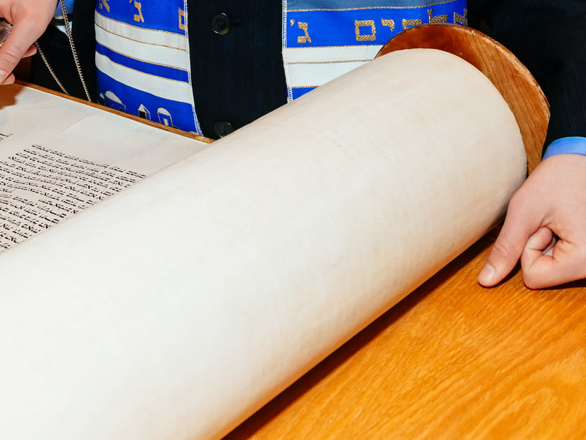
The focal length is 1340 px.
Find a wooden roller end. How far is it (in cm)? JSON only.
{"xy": [493, 70], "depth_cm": 110.4}
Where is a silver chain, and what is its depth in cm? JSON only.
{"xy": [65, 26], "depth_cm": 145.6}
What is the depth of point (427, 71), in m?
1.078
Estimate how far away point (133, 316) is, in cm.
87.5
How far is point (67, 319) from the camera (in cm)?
86.0
